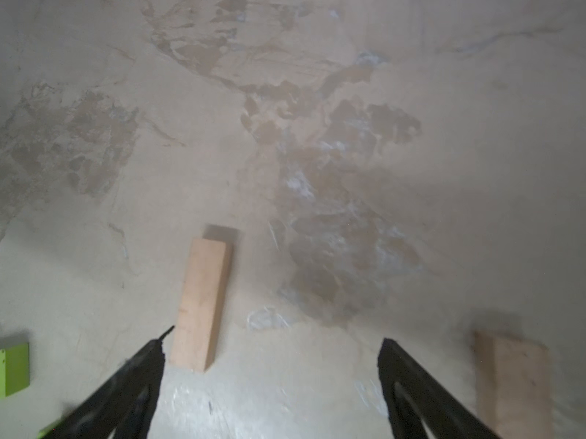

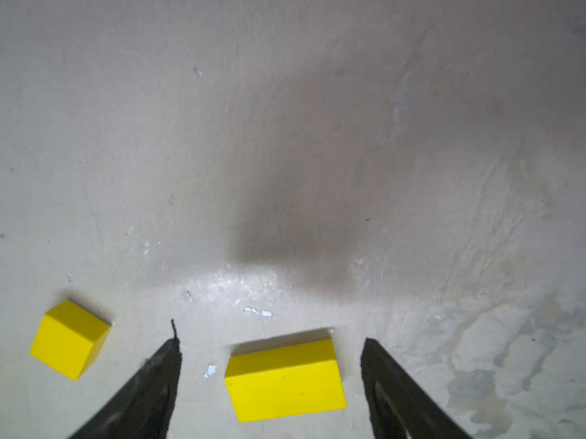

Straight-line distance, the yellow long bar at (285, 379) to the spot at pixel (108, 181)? About 5.2 inches
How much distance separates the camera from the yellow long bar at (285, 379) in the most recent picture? About 5.2 inches
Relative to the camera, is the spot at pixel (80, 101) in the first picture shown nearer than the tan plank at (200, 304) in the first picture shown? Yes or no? No
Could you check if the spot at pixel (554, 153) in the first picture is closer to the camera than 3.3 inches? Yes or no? No
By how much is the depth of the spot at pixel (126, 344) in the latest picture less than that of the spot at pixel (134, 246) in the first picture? 1.4 inches
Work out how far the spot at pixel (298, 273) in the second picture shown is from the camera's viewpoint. About 5.2 inches
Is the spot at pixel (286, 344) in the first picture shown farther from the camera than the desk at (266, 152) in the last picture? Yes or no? Yes
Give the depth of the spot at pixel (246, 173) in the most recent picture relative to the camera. About 4.7 inches
